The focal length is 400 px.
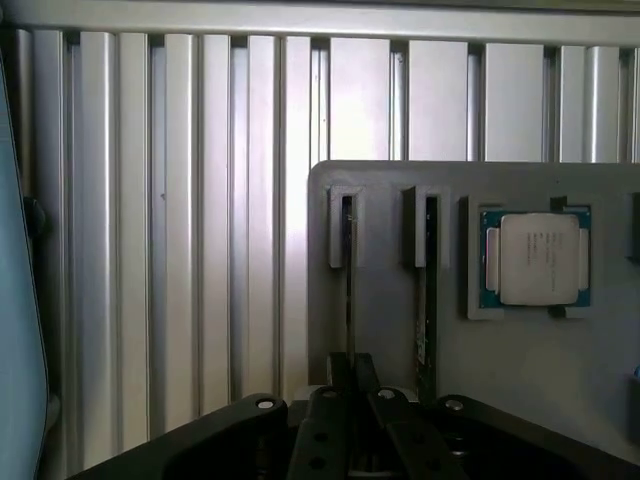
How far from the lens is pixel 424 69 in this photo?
0.642 ft

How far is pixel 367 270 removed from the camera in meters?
0.187

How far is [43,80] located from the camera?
0.187m

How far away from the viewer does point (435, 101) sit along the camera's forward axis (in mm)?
196

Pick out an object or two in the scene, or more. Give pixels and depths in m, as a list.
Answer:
- ram (347,291): 0.185 m
- grey holder (400,330): 0.187 m
- square silver processor (532,258): 0.176 m

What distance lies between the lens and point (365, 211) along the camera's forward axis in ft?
0.612

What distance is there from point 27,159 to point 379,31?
7.17 inches

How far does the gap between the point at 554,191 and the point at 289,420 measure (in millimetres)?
167

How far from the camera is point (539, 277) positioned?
0.579ft

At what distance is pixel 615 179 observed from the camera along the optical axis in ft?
0.630

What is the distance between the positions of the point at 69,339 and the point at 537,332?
0.228 meters

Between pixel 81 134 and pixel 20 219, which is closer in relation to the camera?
pixel 20 219

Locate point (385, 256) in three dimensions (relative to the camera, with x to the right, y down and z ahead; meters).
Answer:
(0.031, 0.006, 0.187)

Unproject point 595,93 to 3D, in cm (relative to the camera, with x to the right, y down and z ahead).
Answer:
(14.2, -7.8, 20.0)

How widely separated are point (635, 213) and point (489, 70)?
10.0 cm

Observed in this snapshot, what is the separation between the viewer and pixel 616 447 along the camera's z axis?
19.3 centimetres

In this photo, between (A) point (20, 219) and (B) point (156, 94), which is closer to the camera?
(A) point (20, 219)
